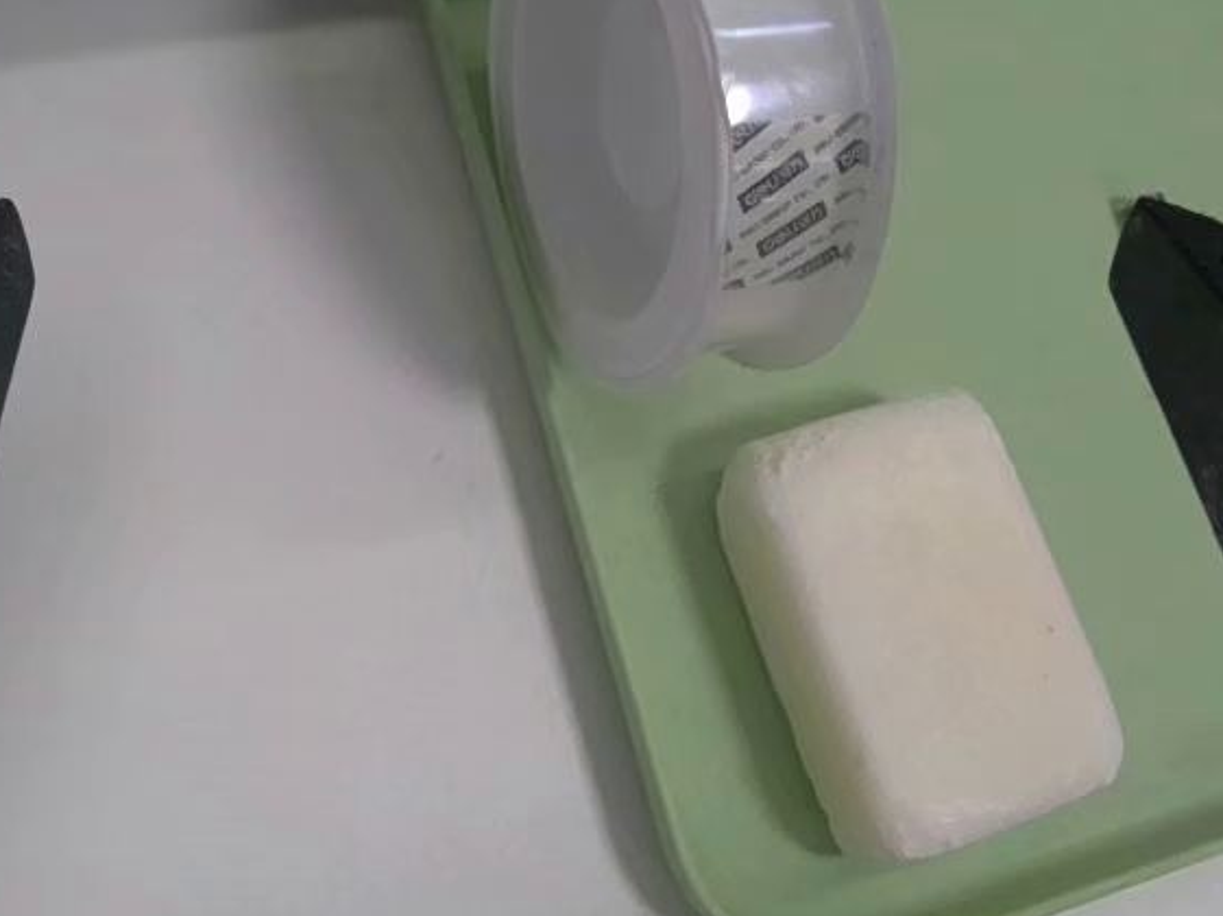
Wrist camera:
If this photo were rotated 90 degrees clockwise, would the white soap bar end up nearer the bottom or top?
bottom
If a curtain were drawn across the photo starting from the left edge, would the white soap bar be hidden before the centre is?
no
